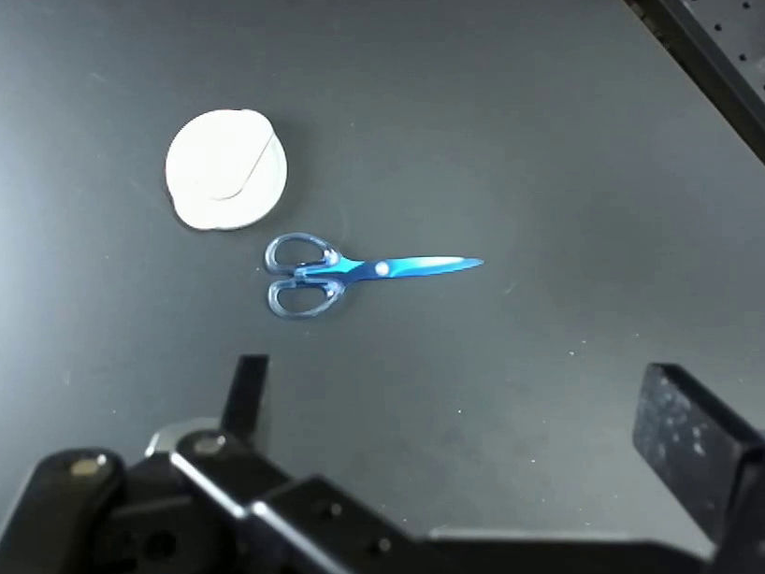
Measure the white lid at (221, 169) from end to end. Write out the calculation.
Real size ≈ 8.7 cm
Endpoints: (165, 171), (286, 167)
Size in pixels = √((286 − 165)² + (171 − 167)²) = 121 px
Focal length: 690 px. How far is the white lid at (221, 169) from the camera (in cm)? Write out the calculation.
Distance from the camera = focal length × real size ÷ size in pixels = 690 × 8.7 ÷ 121 = 49.6 cm
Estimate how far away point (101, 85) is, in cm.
51.3
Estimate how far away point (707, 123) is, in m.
0.533
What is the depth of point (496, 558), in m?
0.091
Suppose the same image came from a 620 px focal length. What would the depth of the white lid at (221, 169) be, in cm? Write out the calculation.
Distance from the camera = focal length × real size ÷ size in pixels = 620 × 8.7 ÷ 121 = 44.6 cm
